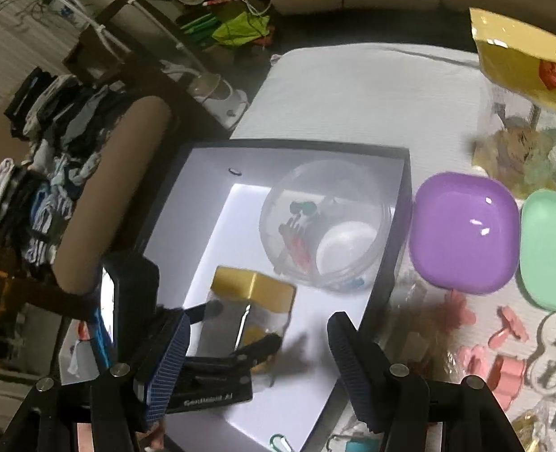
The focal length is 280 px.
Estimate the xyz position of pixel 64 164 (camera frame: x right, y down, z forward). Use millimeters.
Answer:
(-724, -226, 723)

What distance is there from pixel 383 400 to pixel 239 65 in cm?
162.6

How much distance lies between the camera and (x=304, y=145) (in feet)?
0.827

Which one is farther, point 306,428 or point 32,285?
point 32,285

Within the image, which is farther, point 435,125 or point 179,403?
point 435,125

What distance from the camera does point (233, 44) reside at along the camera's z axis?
1.117 meters

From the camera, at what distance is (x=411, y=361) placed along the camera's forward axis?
0.705ft

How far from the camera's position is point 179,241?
0.357m

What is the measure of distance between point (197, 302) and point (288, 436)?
22.5 cm

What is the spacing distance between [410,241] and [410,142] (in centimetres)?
14.2

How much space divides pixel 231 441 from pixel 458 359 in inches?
10.02

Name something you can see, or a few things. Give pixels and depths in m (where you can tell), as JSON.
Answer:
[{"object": "tub", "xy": [327, 226]}, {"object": "purple dish", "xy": [463, 231], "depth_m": 0.250}, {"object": "yellow bag", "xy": [532, 65]}, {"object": "box", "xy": [393, 258]}, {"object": "jar", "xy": [259, 303], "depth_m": 0.251}, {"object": "bed", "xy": [354, 92], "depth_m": 0.393}]

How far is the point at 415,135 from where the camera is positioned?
1.044ft

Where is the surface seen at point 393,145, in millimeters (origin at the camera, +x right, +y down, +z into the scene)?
(151, -106, 329)

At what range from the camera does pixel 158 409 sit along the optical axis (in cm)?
6.8

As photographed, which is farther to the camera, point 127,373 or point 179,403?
point 179,403

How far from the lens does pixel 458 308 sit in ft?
0.690

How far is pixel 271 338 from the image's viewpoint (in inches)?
8.23
